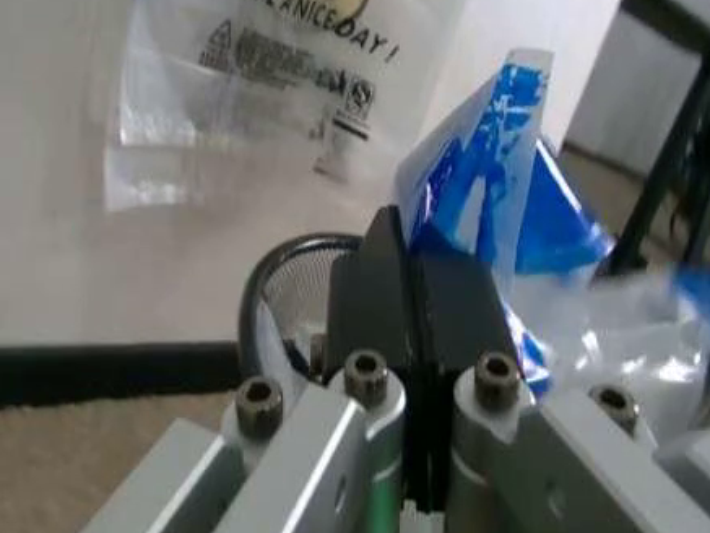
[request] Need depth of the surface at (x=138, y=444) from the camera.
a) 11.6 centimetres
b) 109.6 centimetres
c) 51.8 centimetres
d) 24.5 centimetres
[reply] c
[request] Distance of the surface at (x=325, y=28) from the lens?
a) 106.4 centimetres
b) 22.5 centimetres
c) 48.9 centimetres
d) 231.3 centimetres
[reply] c
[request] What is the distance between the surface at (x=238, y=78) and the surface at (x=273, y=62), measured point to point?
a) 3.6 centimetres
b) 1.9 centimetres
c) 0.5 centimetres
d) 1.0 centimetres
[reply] a
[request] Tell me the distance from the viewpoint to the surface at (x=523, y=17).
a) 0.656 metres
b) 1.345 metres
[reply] a
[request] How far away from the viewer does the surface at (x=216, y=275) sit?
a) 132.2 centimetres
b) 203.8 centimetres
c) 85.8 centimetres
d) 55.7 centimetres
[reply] d
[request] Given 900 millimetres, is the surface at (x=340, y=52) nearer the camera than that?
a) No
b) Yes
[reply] b
